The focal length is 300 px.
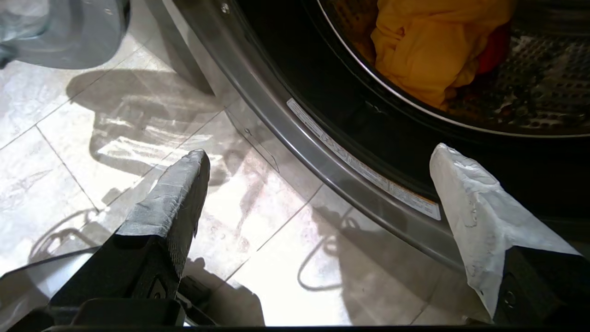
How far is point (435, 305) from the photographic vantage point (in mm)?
597

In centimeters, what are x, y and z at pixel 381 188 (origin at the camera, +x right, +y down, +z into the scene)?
(10.5, 2.7, 36.7)

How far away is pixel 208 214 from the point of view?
2.283ft

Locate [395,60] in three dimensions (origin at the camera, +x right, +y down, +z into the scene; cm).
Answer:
(17.0, -18.3, 50.8)

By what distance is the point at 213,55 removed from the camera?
399mm

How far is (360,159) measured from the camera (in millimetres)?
374

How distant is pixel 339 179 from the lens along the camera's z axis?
0.39 metres

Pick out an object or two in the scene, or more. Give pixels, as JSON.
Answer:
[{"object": "label strip", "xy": [359, 166]}]

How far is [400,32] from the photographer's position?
19.95 inches

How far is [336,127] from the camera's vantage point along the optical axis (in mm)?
382

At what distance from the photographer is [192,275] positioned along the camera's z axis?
0.67m
